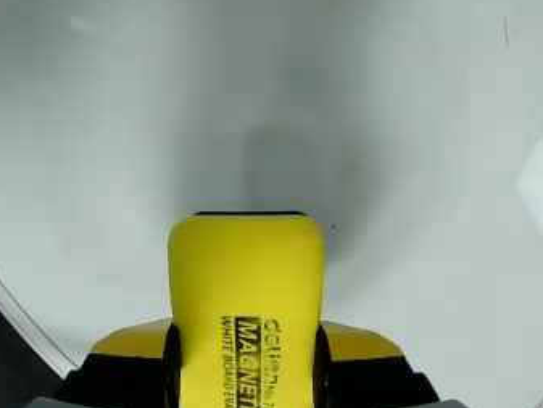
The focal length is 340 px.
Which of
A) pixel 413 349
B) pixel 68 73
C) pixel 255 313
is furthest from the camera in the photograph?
pixel 413 349

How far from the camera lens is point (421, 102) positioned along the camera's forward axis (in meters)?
0.16

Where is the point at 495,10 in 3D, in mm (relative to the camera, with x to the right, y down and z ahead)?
(150, -121, 159)

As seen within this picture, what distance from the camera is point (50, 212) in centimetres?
15.2

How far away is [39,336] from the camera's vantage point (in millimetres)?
156

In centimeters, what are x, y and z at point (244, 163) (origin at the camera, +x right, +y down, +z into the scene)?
(-1.3, -1.9, 15.7)

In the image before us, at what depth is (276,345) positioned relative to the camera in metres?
0.10

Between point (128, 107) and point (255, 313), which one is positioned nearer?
point (255, 313)

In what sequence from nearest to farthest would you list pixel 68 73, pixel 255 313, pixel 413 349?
pixel 255 313, pixel 68 73, pixel 413 349

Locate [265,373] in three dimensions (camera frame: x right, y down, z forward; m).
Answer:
(-0.001, 0.052, 0.096)

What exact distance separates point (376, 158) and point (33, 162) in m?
0.18

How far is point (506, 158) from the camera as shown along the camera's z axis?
0.545 ft

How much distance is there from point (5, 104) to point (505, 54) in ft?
1.00

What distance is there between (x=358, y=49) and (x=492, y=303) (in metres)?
0.17

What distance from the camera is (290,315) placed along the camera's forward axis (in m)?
0.10

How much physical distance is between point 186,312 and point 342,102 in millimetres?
118

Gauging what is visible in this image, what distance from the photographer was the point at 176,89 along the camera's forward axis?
0.498ft

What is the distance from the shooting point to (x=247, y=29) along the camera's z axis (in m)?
0.15

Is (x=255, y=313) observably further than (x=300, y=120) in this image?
No

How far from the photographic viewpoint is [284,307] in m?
0.10

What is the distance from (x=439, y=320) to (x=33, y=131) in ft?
0.82

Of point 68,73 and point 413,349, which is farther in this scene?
point 413,349

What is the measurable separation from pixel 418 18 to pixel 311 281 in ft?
0.51
